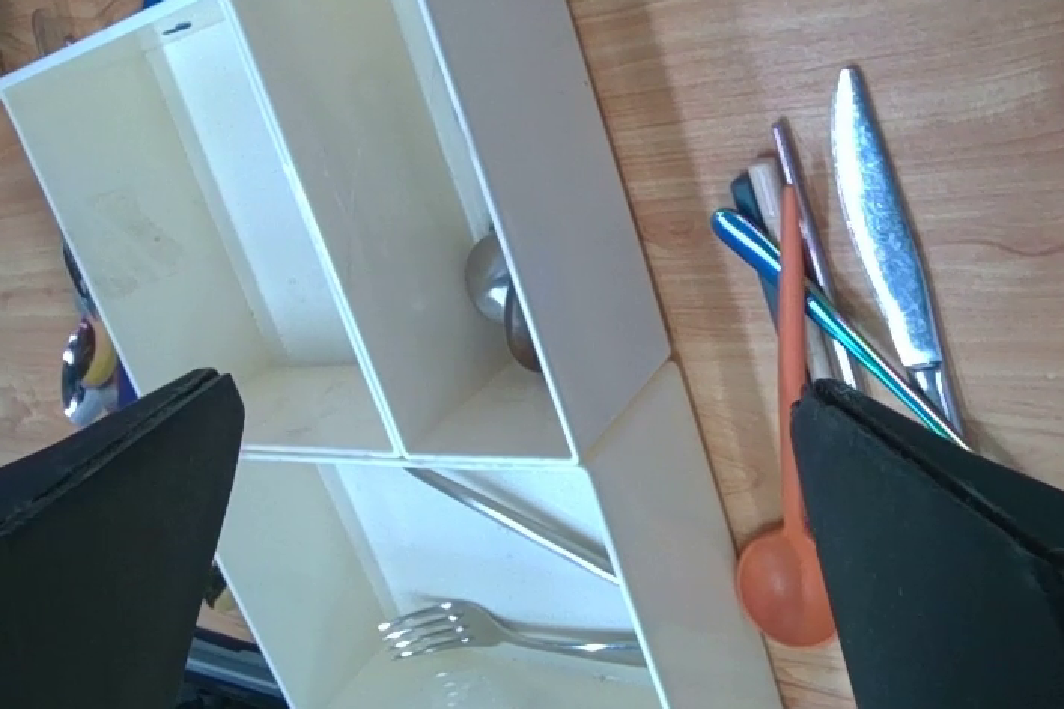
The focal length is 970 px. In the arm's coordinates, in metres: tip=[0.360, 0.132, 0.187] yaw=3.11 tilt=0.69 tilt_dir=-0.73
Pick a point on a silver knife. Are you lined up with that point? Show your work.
Silver knife: at (864, 175)
Going straight down, the gripper lands at: (835, 109)
Error right in the image ≈ 0.012 m
Error up in the image ≈ -0.019 m
Image right, in the arm's axes = (cos(yaw), sin(yaw)) = (cos(3.11), sin(3.11)) = (-1.000, 0.032)
Image up, in the arm's axes = (-sin(yaw), cos(yaw)) = (-0.032, -1.000)
Move = error right × image right + error up × image up = 0.012 × (-1.000, 0.032) + (-0.019) × (-0.032, -1.000) = (-0.011, 0.019) m
New position = tip + move = (0.360, 0.132) + (-0.011, 0.019) = (0.349, 0.151) m
Distance to move = √((-0.011)² + 0.019²) = 0.022 m
Lined up (within 0.02 m)? 0.022 ≥ 0.02, so no
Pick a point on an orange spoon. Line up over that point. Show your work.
Orange spoon: at (777, 574)
Going straight down, the gripper lands at: (835, 109)
Error right in the image ≈ 0.004 m
Error up in the image ≈ -0.171 m
Image right, in the arm's axes = (cos(yaw), sin(yaw)) = (cos(3.11), sin(3.11)) = (-1.000, 0.032)
Image up, in the arm's axes = (-sin(yaw), cos(yaw)) = (-0.032, -1.000)
Move = error right × image right + error up × image up = 0.004 × (-1.000, 0.032) + (-0.171) × (-0.032, -1.000) = (0.001, 0.171) m
New position = tip + move = (0.360, 0.132) + (0.001, 0.171) = (0.361, 0.303) m
Distance to move = √(0.001² + 0.171²) = 0.171 m
Lined up to begin with (within 0.02 m)? 0.171 ≥ 0.02, so no
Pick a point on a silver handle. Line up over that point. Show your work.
Silver handle: at (509, 518)
Going straight down, the gripper lands at: (835, 109)
Error right in the image ≈ -0.112 m
Error up in the image ≈ -0.199 m
Image right, in the arm's axes = (cos(yaw), sin(yaw)) = (cos(3.11), sin(3.11)) = (-1.000, 0.032)
Image up, in the arm's axes = (-sin(yaw), cos(yaw)) = (-0.032, -1.000)
Move = error right × image right + error up × image up = -0.112 × (-1.000, 0.032) + (-0.199) × (-0.032, -1.000) = (0.118, 0.195) m
New position = tip + move = (0.360, 0.132) + (0.118, 0.195) = (0.478, 0.327) m
Distance to move = √(0.118² + 0.195²) = 0.228 m
Lined up to begin with (within 0.02 m)? 0.228 ≥ 0.02, so no
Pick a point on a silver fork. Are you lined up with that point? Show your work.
Silver fork: at (456, 623)
Going straight down, the gripper lands at: (835, 109)
Error right in the image ≈ -0.144 m
Error up in the image ≈ -0.280 m
Image right, in the arm's axes = (cos(yaw), sin(yaw)) = (cos(3.11), sin(3.11)) = (-1.000, 0.032)
Image up, in the arm's axes = (-sin(yaw), cos(yaw)) = (-0.032, -1.000)
Move = error right × image right + error up × image up = -0.144 × (-1.000, 0.032) + (-0.280) × (-0.032, -1.000) = (0.153, 0.275) m
New position = tip + move = (0.360, 0.132) + (0.153, 0.275) = (0.513, 0.407) m
Distance to move = √(0.153² + 0.275²) = 0.315 m
Lined up (within 0.02 m)? 0.315 ≥ 0.02, so no
